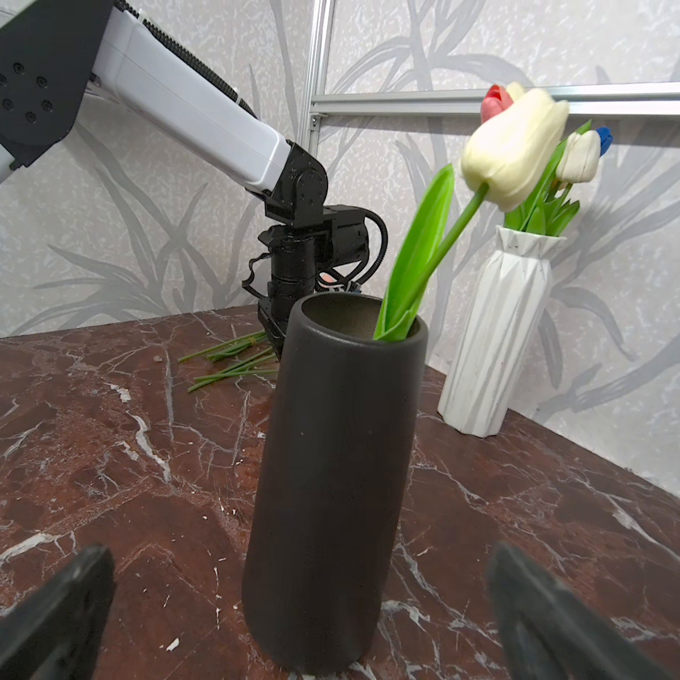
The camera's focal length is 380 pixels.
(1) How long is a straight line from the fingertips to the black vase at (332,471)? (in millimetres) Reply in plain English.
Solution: 97 mm from the fingertips.
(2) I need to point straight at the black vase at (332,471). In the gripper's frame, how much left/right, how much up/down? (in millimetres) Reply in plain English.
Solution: Move 19 mm right and 51 mm down.
